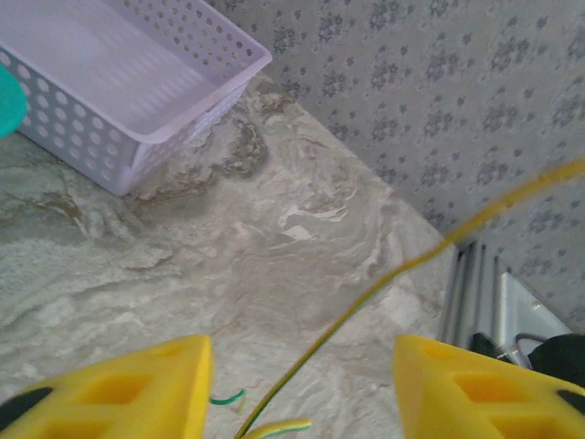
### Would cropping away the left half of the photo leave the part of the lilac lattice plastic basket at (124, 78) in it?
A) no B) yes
A

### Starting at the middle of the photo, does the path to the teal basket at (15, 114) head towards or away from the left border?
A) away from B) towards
B

